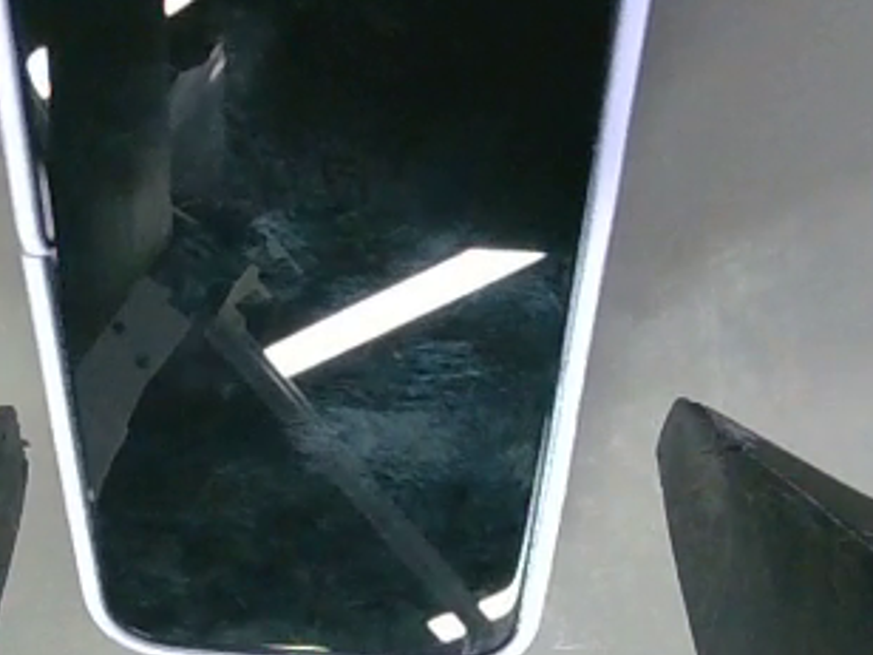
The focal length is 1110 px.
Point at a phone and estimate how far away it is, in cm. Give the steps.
Position in the image: (316, 154)
Edges: (7, 157), (621, 170)
Apparent size = sqrt((621 - 7)^2 + (170 - 157)^2) = 614 px
True size: about 7.7 cm
Depth = focal length * true size / apparent size = 1110 * 7.7 / 614 = 13.9 cm
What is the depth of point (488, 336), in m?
0.150
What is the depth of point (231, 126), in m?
0.135
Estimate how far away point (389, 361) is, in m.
0.154
